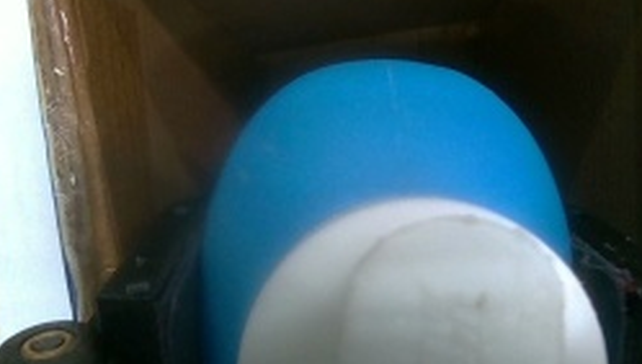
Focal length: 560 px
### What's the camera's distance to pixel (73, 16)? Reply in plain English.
It's 2.8 inches away.

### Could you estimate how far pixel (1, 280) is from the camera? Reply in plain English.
10.3 inches, roughly.

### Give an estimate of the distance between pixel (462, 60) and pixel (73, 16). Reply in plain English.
The distance is about 7.5 inches.

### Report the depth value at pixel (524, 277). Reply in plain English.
Maybe 2.2 inches.

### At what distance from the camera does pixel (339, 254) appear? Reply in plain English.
Around 2.4 inches.

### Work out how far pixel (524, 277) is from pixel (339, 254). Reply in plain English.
I get 0.8 inches.

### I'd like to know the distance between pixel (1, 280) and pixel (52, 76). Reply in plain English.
Looks like 9.1 inches.

